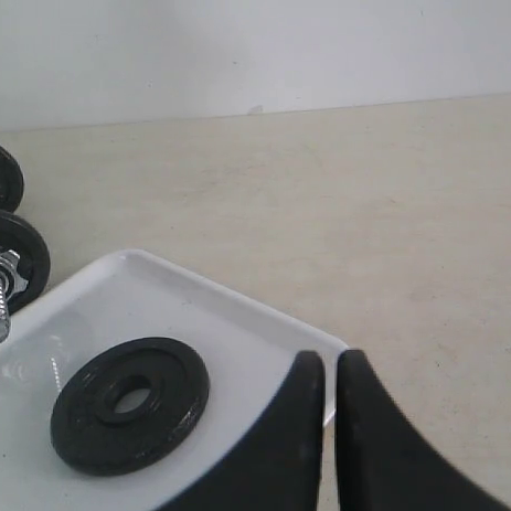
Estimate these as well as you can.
Left/right direction to push the dark disc seen at (8,231) to the black disc seen at (103,440): right.
Considering only the image's vertical axis, the way the dark disc seen at (8,231) lies from the black disc seen at (103,440) is up.
